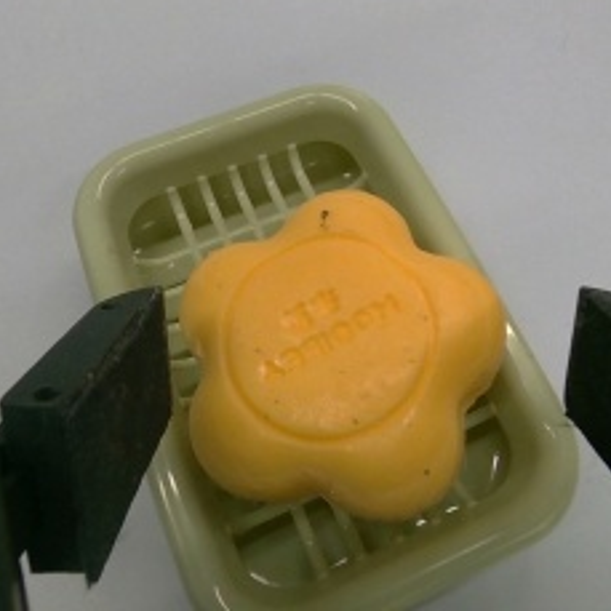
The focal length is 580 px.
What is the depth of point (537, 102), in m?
0.193
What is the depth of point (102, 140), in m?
0.188
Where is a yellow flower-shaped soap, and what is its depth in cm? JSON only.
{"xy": [342, 326], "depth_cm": 10.5}
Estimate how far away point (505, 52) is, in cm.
20.1
